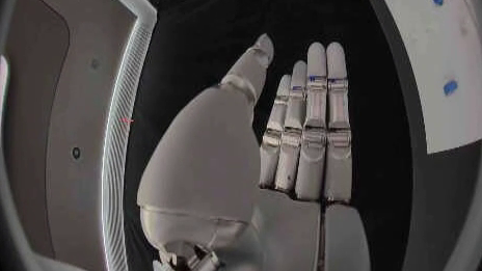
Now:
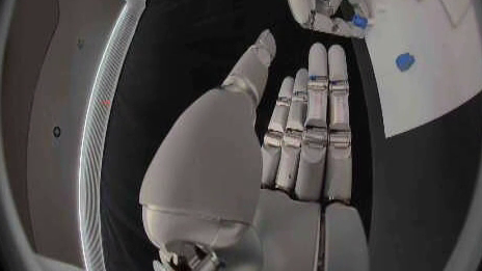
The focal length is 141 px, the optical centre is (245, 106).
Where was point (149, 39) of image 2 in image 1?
[163, 53]
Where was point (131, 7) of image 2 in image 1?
[143, 22]
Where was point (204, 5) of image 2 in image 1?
[217, 13]
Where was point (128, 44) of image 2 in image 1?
[142, 59]
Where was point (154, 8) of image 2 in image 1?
[165, 21]
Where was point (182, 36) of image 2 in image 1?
[198, 47]
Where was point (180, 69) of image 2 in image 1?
[199, 81]
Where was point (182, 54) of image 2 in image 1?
[200, 66]
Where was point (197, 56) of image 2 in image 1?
[216, 67]
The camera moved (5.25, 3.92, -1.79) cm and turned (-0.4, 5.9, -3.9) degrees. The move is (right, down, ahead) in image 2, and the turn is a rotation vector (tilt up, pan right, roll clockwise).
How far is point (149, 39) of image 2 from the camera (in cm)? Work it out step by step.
Same point in image 1: (163, 53)
Lens distortion: too large to triangulate
Estimated depth ≈ 108.2 cm
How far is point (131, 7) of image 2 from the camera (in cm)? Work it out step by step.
Same point in image 1: (143, 22)
Lens distortion: too large to triangulate
Estimated depth ≈ 110.2 cm
